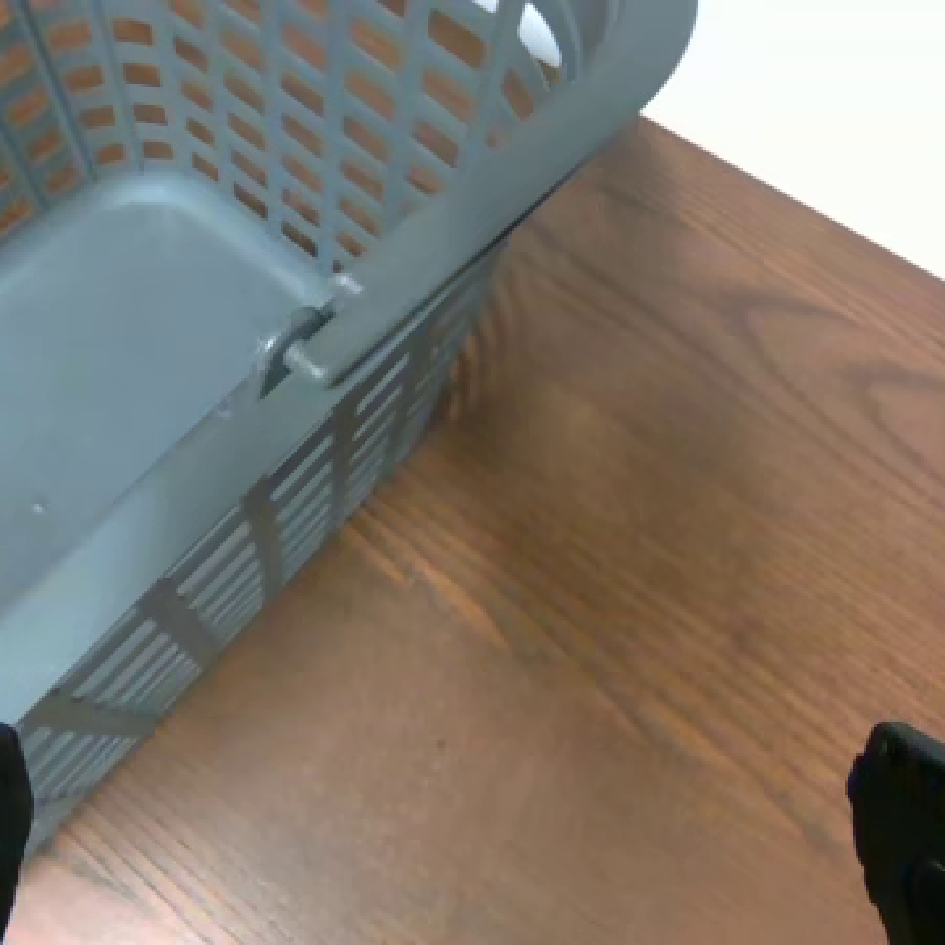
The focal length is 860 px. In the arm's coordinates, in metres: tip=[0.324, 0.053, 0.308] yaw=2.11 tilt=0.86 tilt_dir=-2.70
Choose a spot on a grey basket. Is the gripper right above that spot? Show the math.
Grey basket: pixel (116, 316)
Where the gripper would land: (350, 820)
Gap right in the image ≈ -0.133 m
Gap up in the image ≈ 0.243 m
Image right, in the arm's axes = (cos(yaw), sin(yaw)) = (cos(2.11), sin(2.11)) = (-0.513, 0.858)
Image up, in the arm's axes = (-sin(yaw), cos(yaw)) = (-0.858, -0.513)
Move = gap right · image right + gap up · image up = -0.133 · (-0.513, 0.858) + 0.243 · (-0.858, -0.513) = (-0.140, -0.239) m
New position = tip + move = (0.324, 0.053) + (-0.140, -0.239) = (0.184, -0.186) m
Length of the move = √((-0.140)² + (-0.239)²) = 0.277 m
Lined up (within 0.02 m)? 0.277 ≥ 0.02, so no
